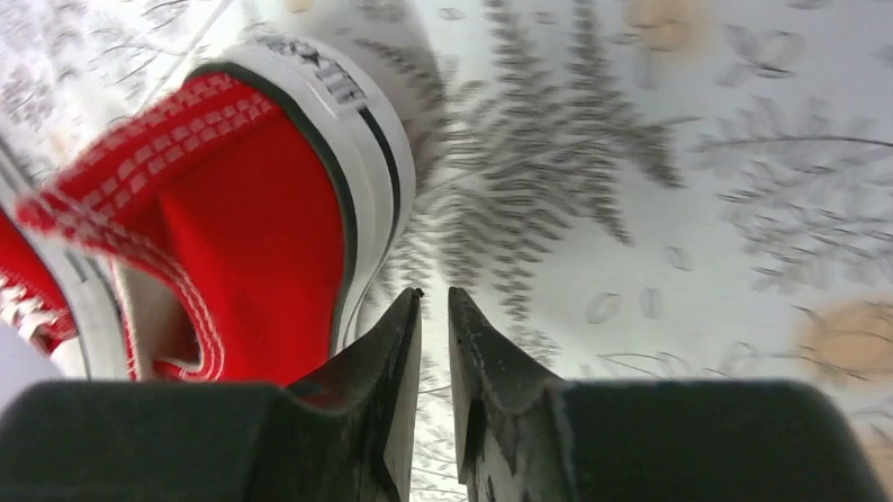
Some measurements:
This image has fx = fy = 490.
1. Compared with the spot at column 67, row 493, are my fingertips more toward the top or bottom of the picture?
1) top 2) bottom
1)
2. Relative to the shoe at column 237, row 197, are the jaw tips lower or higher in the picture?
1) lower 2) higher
1)
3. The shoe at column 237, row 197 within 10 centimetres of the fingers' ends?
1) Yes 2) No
1)
